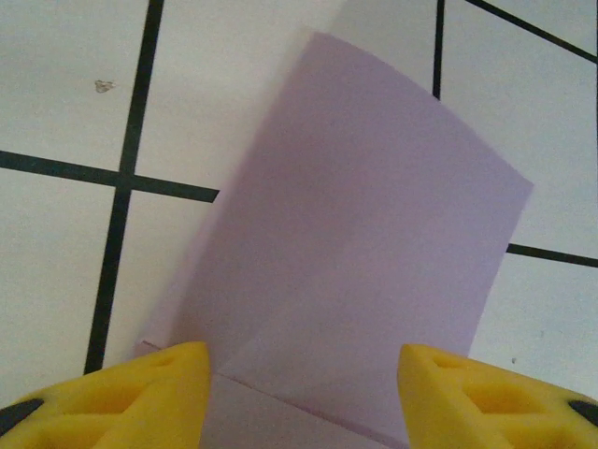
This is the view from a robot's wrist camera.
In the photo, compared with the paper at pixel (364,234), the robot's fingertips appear lower.
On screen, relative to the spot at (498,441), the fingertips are higher.
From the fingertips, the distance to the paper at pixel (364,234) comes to 0.048 metres.
